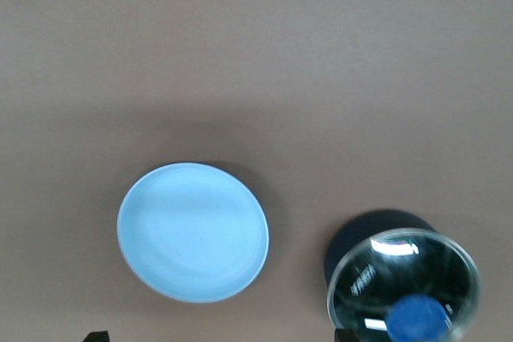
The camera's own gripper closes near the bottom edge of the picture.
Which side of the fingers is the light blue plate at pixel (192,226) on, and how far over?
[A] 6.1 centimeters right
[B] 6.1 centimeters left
[B] 6.1 centimeters left

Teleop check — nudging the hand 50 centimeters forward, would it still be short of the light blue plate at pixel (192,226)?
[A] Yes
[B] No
[B] No

